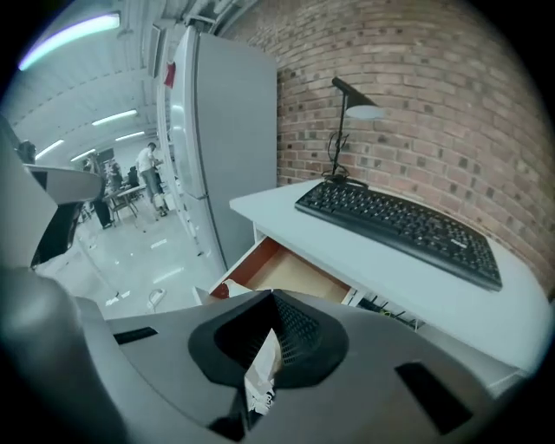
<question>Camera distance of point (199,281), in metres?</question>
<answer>approximately 1.008 metres</answer>
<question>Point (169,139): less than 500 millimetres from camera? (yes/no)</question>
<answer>no</answer>
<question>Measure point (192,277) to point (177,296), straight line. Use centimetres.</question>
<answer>approximately 21.7 centimetres</answer>
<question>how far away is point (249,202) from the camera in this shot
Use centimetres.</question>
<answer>approximately 32.6 centimetres</answer>
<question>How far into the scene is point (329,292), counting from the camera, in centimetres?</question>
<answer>approximately 33.8 centimetres</answer>
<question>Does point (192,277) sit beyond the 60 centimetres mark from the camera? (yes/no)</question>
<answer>yes</answer>
